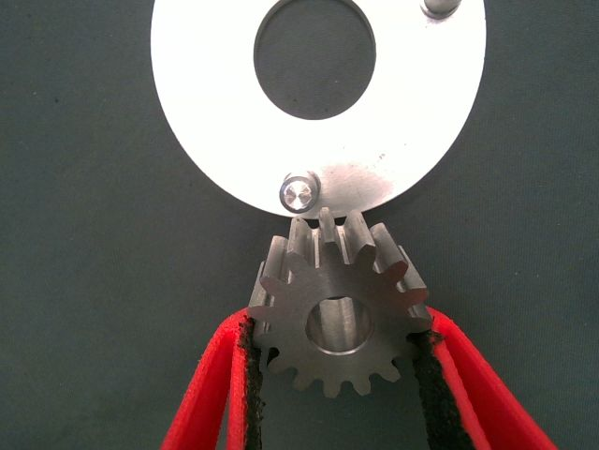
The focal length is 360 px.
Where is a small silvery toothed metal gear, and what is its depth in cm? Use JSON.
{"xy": [340, 294], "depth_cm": 7.9}
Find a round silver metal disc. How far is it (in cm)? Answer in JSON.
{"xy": [369, 152], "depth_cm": 15.8}
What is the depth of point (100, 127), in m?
0.164
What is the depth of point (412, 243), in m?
0.171
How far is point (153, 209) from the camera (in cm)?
17.3
